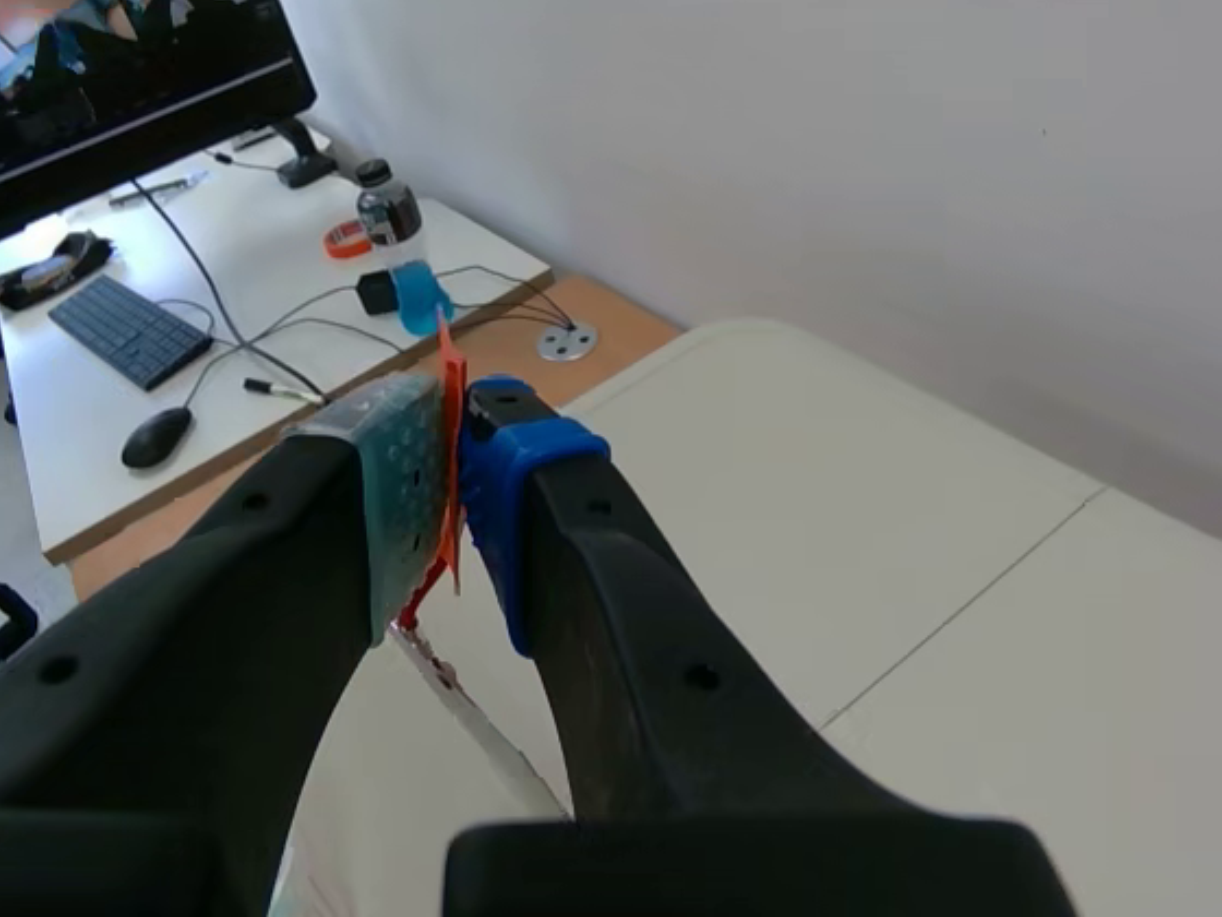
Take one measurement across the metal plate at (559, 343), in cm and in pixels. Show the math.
Real size ≈ 7.5 cm
Opposite edges: (537, 347), (599, 337)
Size in pixels = √((599 − 537)² + (347 − 337)²) = 63 px
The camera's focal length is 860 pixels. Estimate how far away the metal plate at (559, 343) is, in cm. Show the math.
Depth = focal length × real size ÷ size in pixels = 860 × 7.5 ÷ 63 = 102.4 cm
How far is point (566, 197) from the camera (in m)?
1.06
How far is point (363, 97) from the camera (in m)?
1.48
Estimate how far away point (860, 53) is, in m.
0.60
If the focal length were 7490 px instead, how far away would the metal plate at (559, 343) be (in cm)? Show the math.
Depth = focal length × real size ÷ size in pixels = 7490 × 7.5 ÷ 63 = 891.7 cm
